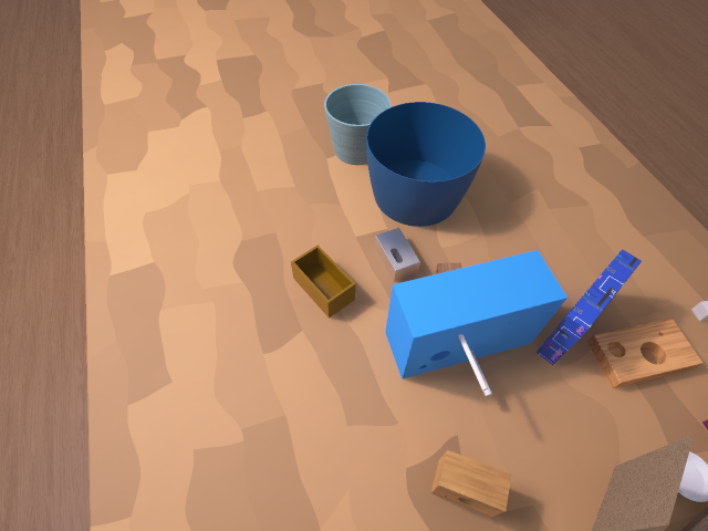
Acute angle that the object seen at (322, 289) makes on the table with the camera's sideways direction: 50°
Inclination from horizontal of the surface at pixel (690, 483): 0°
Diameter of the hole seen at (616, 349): 2.1cm
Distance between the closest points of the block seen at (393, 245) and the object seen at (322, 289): 6.1cm
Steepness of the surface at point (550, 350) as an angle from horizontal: 90°
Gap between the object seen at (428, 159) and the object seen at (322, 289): 12.2cm
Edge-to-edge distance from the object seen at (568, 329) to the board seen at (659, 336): 1.4cm
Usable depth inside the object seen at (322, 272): 3.7cm
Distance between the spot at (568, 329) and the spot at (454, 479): 20.6cm
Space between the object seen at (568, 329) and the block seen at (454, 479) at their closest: 16.2cm
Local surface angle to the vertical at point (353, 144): 9°
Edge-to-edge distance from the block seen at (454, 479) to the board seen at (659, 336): 19.0cm
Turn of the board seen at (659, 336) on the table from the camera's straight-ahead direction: 76°
